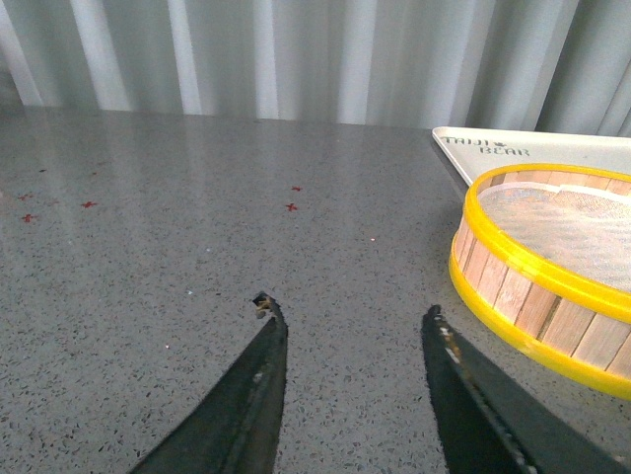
(1) What's the remaining forward stroke to the steamer basket at (568, 320)?
Solution: About 0.099 m along the axis.
(2) Where is the steamer basket at (568, 320) left-right relative to the gripper fingers, and how far?
Solution: Close to 0.141 m right.
